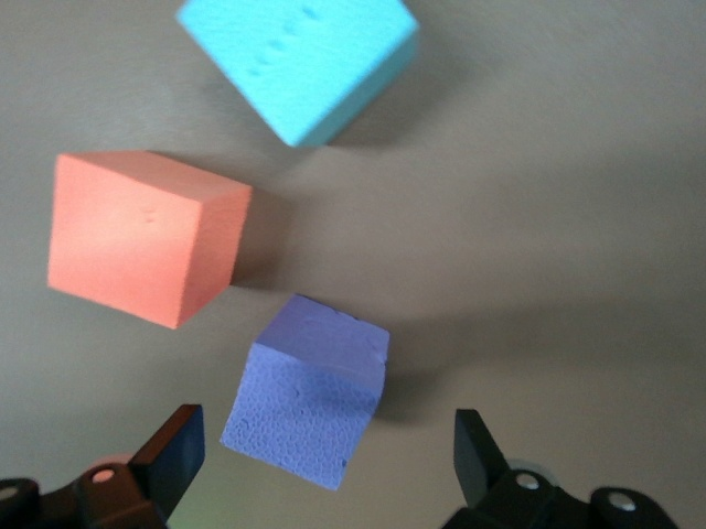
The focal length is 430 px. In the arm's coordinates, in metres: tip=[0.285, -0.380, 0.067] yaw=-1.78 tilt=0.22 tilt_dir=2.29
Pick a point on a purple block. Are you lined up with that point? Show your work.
Purple block: pixel (308, 391)
Where the gripper would land: (338, 401)
Offset right in the image ~ -0.013 m
Offset up in the image ~ 0.003 m
Image right, in the arm's axes = (cos(yaw), sin(yaw)) = (cos(-1.78), sin(-1.78)) = (-0.208, -0.978)
Image up, in the arm's axes = (-sin(yaw), cos(yaw)) = (0.978, -0.208)
Move = offset right * image right + offset up * image up = -0.013 * (-0.208, -0.978) + 0.003 * (0.978, -0.208) = (0.006, 0.012) m
New position = tip + move = (0.285, -0.380) + (0.006, 0.012) = (0.291, -0.368) m
Distance to move = sqrt(0.006**2 + 0.012**2) = 0.013 m
Lined up (within 0.02 m)? 0.013 < 0.02, so yes
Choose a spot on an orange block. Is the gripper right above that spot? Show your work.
Orange block: pixel (143, 237)
Where the gripper would land: (338, 401)
Offset right in the image ~ -0.077 m
Offset up in the image ~ 0.072 m
Image right, in the arm's axes = (cos(yaw), sin(yaw)) = (cos(-1.78), sin(-1.78)) = (-0.208, -0.978)
Image up, in the arm's axes = (-sin(yaw), cos(yaw)) = (0.978, -0.208)
Move = offset right * image right + offset up * image up = -0.077 * (-0.208, -0.978) + 0.072 * (0.978, -0.208) = (0.086, 0.060) m
New position = tip + move = (0.285, -0.380) + (0.086, 0.060) = (0.371, -0.320) m
Distance to move = sqrt(0.086**2 + 0.060**2) = 0.105 m
Lined up (within 0.02 m)? 0.105 >= 0.02, so no
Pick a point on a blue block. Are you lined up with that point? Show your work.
Blue block: pixel (299, 62)
Where the gripper would land: (338, 401)
Offset right in the image ~ -0.008 m
Offset up in the image ~ 0.133 m
Image right, in the arm's axes = (cos(yaw), sin(yaw)) = (cos(-1.78), sin(-1.78)) = (-0.208, -0.978)
Image up, in the arm's axes = (-sin(yaw), cos(yaw)) = (0.978, -0.208)
Move = offset right * image right + offset up * image up = -0.008 * (-0.208, -0.978) + 0.133 * (0.978, -0.208) = (0.132, -0.020) m
New position = tip + move = (0.285, -0.380) + (0.132, -0.020) = (0.417, -0.400) m
Distance to move = sqrt(0.132**2 + (-0.020)**2) = 0.134 m
Lined up (within 0.02 m)? 0.134 >= 0.02, so no
